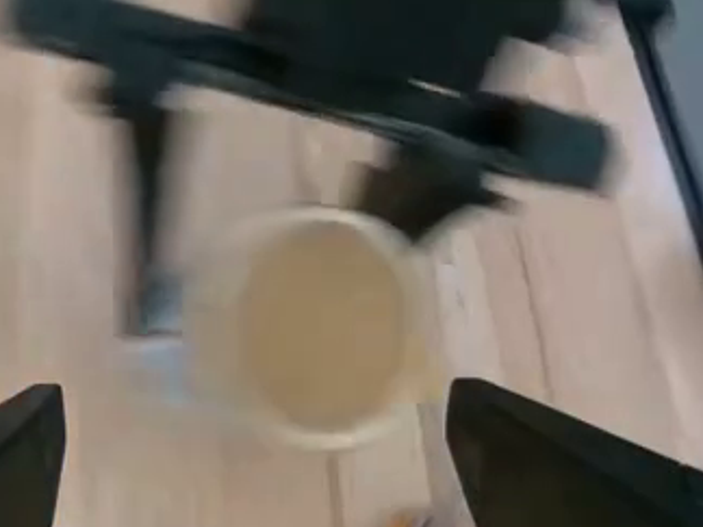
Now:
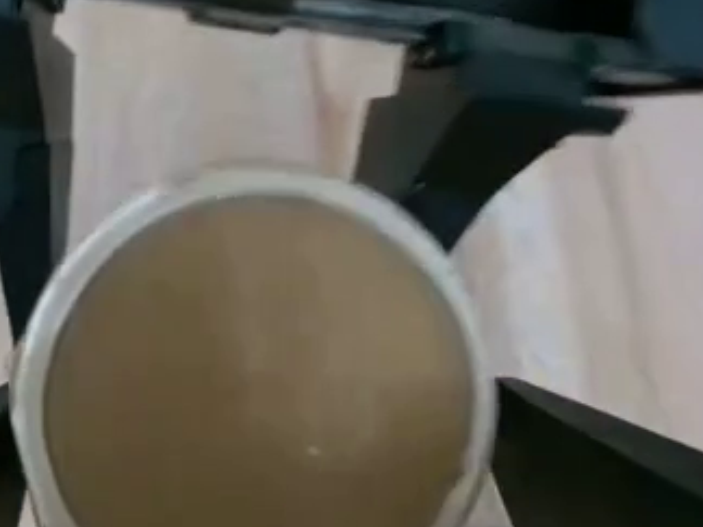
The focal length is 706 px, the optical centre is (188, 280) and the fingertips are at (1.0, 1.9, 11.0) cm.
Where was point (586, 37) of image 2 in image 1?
[494, 150]
